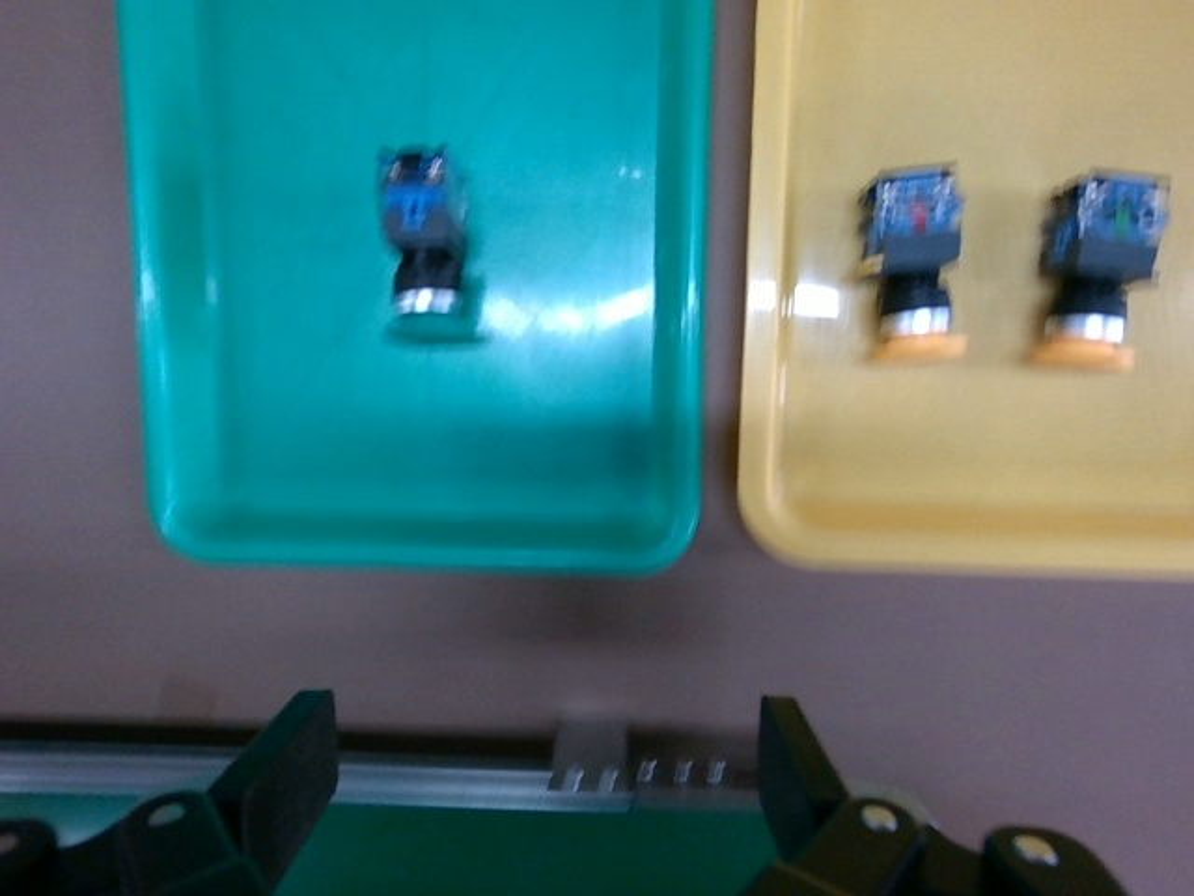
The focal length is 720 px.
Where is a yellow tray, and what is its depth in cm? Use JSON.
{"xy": [989, 462], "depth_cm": 34.0}
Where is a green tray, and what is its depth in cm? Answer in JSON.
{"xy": [312, 437], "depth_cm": 34.6}
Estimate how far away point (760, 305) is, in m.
0.32
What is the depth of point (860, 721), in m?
0.35
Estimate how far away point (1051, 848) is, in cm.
9.4
